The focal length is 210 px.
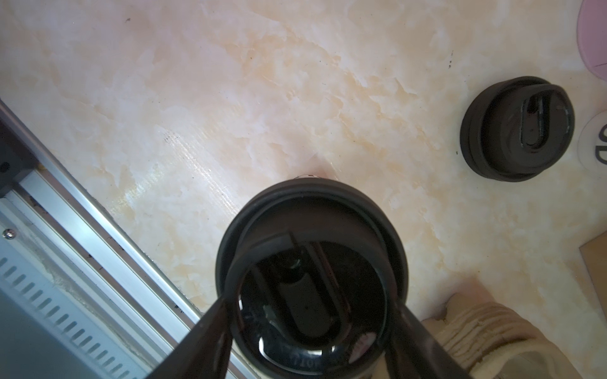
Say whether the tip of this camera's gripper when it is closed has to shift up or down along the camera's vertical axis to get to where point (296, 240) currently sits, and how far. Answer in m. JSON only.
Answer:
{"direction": "up", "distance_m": 0.032}

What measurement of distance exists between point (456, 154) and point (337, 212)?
19.3cm

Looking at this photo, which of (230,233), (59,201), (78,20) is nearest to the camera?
(230,233)

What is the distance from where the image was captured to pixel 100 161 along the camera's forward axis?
0.656ft

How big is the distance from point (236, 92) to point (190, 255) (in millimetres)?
160

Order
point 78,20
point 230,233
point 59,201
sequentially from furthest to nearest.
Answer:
point 59,201, point 78,20, point 230,233

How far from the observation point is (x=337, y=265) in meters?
0.081

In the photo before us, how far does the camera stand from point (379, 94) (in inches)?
7.91

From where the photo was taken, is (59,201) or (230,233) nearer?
(230,233)

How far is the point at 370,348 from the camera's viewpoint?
8.5cm

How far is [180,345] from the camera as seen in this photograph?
64 mm

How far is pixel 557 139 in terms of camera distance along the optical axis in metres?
0.186

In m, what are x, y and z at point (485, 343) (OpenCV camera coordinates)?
(0.145, 0.124, 0.172)

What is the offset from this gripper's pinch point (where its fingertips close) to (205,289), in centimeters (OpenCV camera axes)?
(-10.7, 5.9, 13.2)

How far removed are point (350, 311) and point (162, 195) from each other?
204 millimetres

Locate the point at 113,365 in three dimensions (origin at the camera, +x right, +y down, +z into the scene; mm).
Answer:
(-213, 191, 234)

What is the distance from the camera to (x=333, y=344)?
0.271 feet

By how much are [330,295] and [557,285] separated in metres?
0.333

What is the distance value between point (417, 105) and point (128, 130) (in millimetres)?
272

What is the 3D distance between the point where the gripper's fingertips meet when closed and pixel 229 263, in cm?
3.6

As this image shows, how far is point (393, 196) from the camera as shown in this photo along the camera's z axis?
0.218 metres

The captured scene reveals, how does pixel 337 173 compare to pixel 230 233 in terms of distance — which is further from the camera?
pixel 337 173

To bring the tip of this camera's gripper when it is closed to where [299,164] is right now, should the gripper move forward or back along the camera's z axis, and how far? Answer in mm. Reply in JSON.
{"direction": "forward", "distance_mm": 115}

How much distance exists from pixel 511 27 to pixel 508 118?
8.6 centimetres

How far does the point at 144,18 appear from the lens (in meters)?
0.182

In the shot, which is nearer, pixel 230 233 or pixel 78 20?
pixel 230 233

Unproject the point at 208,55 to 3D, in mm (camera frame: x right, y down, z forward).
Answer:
(-88, -104, 189)
